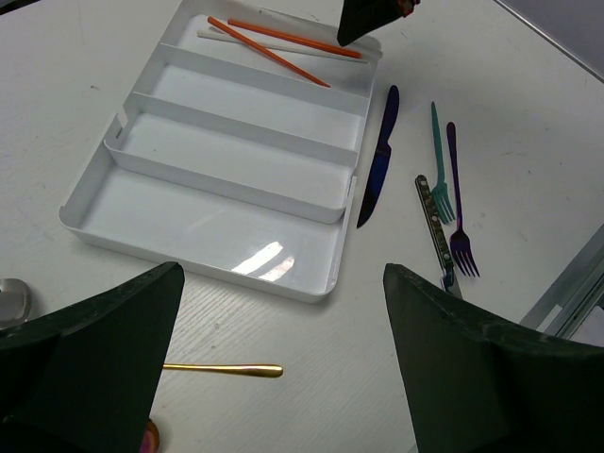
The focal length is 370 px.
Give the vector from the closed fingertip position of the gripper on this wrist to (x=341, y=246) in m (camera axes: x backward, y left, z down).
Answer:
(-0.229, -0.052, 0.000)

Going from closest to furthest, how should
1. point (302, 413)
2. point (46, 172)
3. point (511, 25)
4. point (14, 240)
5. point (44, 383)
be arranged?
point (44, 383) → point (302, 413) → point (14, 240) → point (46, 172) → point (511, 25)

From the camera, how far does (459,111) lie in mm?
497

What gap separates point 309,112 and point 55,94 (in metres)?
0.307

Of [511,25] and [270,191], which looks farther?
[511,25]

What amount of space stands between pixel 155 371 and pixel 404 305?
0.086 meters

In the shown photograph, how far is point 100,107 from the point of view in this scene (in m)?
0.440

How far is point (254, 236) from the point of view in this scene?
1.299 ft

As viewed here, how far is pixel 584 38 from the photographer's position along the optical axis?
0.589 m

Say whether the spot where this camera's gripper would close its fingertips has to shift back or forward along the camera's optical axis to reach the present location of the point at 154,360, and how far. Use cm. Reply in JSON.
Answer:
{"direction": "back", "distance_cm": 2.7}

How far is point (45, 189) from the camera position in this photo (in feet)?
1.293

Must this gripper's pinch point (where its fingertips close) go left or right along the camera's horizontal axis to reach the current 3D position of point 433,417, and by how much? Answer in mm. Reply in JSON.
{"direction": "right", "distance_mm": 42}

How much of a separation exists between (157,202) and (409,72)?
0.381 m

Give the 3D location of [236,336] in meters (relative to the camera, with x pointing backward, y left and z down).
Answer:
(-0.359, 0.057, 0.103)

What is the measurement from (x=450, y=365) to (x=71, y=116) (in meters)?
0.486

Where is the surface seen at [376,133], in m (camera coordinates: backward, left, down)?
(-0.468, -0.102, -0.122)

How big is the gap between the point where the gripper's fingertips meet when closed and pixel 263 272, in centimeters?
23.6

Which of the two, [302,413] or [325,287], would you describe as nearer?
[302,413]

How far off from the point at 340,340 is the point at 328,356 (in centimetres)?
1.9

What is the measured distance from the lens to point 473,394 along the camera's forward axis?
2.97 inches

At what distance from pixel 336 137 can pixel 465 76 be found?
0.750 ft

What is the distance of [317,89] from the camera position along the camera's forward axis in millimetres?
454

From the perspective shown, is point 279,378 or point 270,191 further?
point 270,191

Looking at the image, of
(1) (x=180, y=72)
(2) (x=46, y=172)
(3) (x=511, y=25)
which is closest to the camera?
(2) (x=46, y=172)

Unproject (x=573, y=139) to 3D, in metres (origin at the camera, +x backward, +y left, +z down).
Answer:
(-0.501, -0.381, -0.124)

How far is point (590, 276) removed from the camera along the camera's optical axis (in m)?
0.422

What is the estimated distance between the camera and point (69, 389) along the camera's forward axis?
7.8 centimetres
